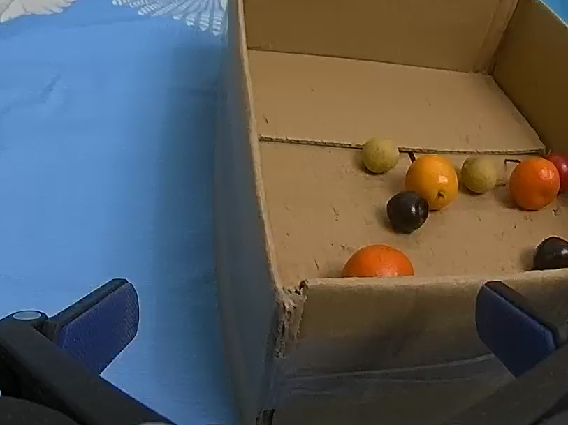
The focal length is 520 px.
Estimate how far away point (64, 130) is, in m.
0.386
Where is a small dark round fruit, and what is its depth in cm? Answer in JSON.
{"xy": [408, 209], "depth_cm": 31.9}
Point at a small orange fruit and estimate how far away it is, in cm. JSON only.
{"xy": [431, 174], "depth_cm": 33.8}
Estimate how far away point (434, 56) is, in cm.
49.8
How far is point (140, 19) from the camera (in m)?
0.524
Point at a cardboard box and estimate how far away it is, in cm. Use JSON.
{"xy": [346, 51], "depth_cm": 48.5}
